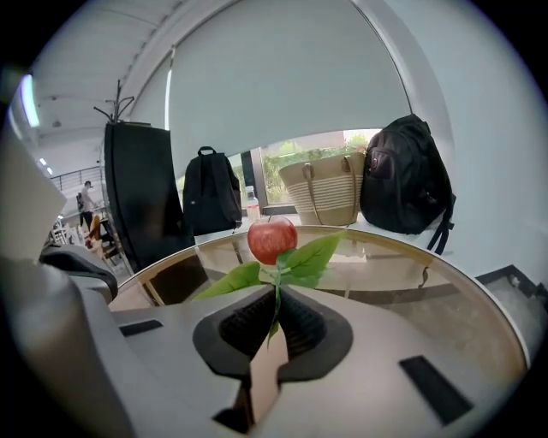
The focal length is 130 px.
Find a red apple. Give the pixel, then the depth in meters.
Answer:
(272, 239), 0.186 meters

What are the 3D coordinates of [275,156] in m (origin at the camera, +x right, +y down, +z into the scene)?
(-0.014, -0.378, 0.716)

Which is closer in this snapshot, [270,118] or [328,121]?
[328,121]

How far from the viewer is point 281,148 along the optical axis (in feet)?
2.239

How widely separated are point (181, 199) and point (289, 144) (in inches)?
29.81

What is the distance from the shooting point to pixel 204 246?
326 mm

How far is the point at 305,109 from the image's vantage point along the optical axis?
532mm

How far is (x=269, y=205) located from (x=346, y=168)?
528 mm

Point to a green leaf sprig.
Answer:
[302,259]

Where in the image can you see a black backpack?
(404, 176)

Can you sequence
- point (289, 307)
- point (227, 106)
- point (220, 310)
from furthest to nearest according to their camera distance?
point (227, 106)
point (289, 307)
point (220, 310)

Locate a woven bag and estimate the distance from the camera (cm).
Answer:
[321,192], 47.4 cm

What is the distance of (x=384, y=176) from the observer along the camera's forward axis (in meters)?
0.311

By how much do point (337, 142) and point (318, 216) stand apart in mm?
414

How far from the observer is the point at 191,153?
0.838 meters

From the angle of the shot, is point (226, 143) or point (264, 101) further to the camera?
point (226, 143)

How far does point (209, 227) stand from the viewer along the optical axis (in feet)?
2.128

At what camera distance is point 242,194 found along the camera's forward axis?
0.806 meters

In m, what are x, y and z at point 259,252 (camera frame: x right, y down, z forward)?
(-0.027, 0.050, 0.194)

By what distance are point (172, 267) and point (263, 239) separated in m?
0.258

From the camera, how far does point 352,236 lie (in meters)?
0.283
